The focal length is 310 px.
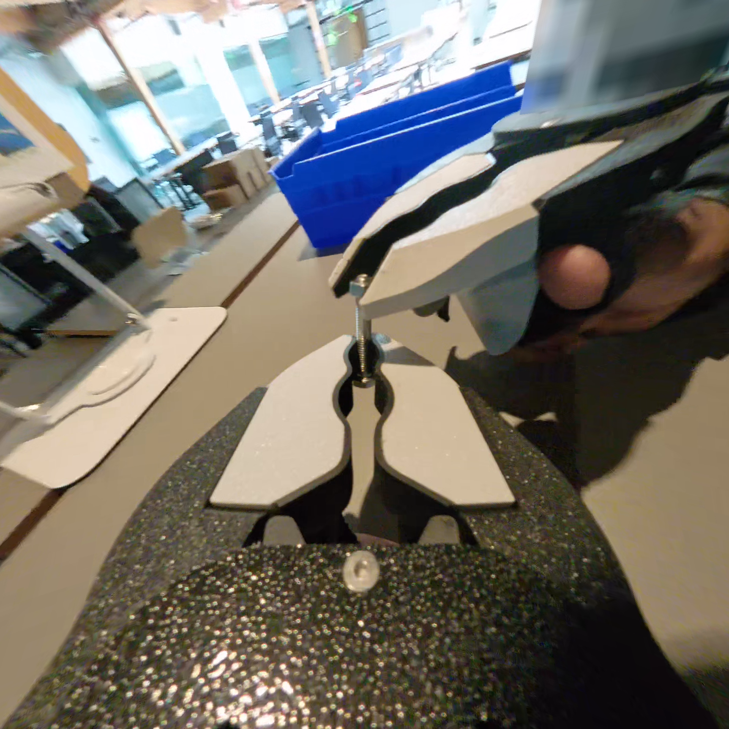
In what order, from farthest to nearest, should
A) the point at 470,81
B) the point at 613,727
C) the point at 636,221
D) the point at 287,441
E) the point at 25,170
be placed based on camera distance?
the point at 470,81 > the point at 25,170 > the point at 636,221 > the point at 287,441 > the point at 613,727

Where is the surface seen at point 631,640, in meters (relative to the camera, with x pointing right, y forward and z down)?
(0.041, 0.047, 0.042)

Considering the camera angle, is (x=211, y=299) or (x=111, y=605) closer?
(x=111, y=605)

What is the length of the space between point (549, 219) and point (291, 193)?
0.346m

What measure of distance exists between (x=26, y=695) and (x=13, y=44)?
8556 millimetres

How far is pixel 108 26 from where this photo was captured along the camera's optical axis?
4.937 metres

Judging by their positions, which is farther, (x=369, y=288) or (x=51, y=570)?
(x=51, y=570)

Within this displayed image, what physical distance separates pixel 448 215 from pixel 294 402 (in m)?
0.076

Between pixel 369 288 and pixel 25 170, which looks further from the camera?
pixel 25 170

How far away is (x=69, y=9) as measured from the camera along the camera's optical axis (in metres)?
4.683

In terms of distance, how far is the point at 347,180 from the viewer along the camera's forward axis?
0.338 m

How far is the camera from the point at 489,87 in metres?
0.396

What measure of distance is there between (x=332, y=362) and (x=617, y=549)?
0.469ft

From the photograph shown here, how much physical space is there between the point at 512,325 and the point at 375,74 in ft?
21.586

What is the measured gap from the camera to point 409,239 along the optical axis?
3.72 inches

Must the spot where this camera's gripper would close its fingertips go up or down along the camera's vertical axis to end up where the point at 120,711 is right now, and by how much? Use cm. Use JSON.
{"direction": "down", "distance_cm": 5.2}

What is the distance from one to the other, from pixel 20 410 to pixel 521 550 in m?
0.415

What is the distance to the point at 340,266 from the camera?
10.9cm

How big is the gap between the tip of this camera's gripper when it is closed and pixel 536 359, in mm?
121

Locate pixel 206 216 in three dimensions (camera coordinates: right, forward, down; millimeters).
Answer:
(-1132, 2190, -1059)

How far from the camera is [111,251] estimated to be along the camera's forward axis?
6.612ft

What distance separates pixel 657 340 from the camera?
0.615 feet

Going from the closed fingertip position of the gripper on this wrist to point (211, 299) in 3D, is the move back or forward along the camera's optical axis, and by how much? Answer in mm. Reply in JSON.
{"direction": "forward", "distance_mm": 265}

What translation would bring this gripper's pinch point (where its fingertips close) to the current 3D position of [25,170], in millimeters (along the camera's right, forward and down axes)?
(-325, 150, -176)

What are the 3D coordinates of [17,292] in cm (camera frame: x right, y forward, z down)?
(-183.1, 161.4, -38.0)

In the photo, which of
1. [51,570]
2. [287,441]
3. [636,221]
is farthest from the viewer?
[51,570]

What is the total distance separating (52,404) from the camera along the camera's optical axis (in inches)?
12.87
